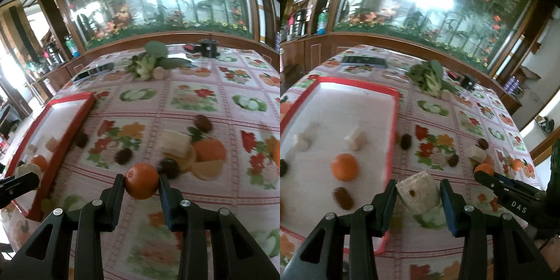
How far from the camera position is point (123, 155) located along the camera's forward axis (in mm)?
189

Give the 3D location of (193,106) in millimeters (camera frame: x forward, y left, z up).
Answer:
(214, -93, 59)

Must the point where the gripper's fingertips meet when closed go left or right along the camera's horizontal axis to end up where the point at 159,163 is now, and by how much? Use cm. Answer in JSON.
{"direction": "right", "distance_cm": 2.2}

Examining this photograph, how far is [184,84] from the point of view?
259 mm

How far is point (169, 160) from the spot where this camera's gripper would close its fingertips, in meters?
0.043

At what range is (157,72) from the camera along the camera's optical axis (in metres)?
0.280

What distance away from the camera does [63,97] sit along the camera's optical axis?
318mm

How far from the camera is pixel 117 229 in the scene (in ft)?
0.418

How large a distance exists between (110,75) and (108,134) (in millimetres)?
265

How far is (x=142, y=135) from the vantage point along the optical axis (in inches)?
7.97

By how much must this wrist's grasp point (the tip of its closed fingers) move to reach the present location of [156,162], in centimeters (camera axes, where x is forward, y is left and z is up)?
(4.2, -2.1, 1.1)

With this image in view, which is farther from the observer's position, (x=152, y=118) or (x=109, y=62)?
(x=109, y=62)

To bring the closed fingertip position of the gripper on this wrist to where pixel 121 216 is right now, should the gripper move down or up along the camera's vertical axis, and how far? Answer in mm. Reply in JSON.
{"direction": "down", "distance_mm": 50}

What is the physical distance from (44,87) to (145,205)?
7.266 feet

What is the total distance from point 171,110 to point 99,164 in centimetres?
14.7

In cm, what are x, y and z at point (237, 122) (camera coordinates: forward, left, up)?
(17.1, -15.9, 2.9)

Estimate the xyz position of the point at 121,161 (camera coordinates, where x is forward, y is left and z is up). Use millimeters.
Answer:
(184, 26, -31)

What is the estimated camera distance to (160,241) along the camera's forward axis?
110 mm

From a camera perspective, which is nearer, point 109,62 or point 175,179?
point 175,179

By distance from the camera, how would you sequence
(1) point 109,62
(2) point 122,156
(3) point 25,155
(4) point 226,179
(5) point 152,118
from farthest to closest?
(1) point 109,62 → (3) point 25,155 → (5) point 152,118 → (2) point 122,156 → (4) point 226,179

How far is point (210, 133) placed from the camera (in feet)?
0.571

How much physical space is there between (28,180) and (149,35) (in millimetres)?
1276

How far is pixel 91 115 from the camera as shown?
27.3 cm

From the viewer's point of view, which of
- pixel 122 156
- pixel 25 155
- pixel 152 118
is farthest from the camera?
pixel 25 155

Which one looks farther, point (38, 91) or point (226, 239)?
point (38, 91)

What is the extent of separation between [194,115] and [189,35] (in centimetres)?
108.0

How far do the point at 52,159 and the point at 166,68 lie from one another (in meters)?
0.342
